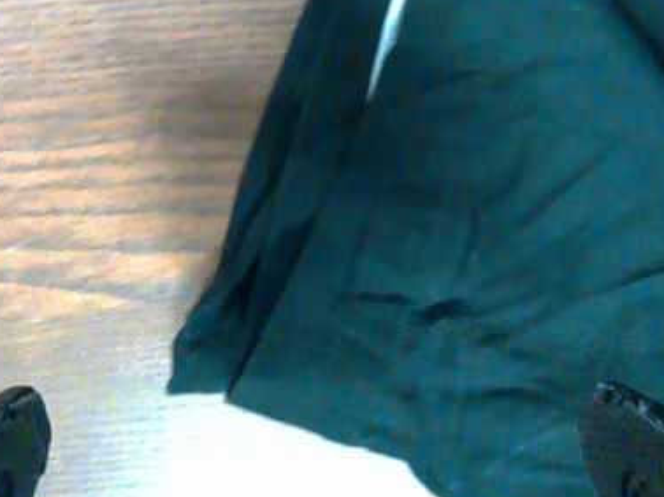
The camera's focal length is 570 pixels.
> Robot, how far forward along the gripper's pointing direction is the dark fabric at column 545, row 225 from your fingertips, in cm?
14.2 centimetres
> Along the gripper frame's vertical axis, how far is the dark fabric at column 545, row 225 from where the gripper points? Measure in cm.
down 3.7 centimetres
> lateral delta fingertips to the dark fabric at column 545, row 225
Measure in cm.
right 9.5 centimetres
